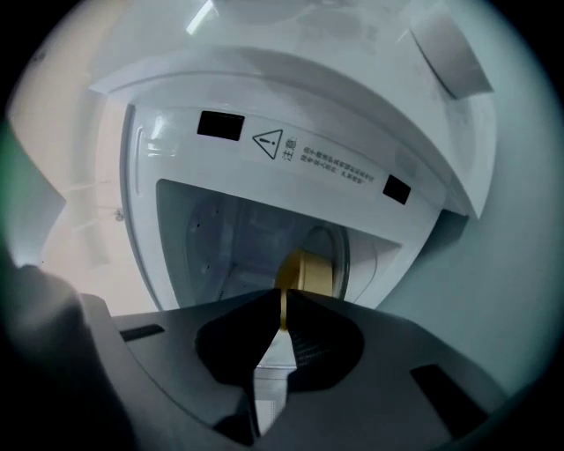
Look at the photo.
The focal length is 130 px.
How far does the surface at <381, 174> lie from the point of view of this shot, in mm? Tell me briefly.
The z-distance from the camera to the surface at <381, 174> is 60 millimetres.
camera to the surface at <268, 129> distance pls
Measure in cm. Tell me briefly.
In this image, the depth of the surface at <268, 129> is roughly 5.1 centimetres.
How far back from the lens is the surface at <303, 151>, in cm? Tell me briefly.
From where the picture was taken, the surface at <303, 151> is about 5.6 centimetres away.
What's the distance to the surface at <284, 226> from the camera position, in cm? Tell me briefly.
The surface at <284, 226> lies at roughly 35.5 centimetres from the camera.
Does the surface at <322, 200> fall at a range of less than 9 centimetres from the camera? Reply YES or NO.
YES.
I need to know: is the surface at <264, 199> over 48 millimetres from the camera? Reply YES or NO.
YES.
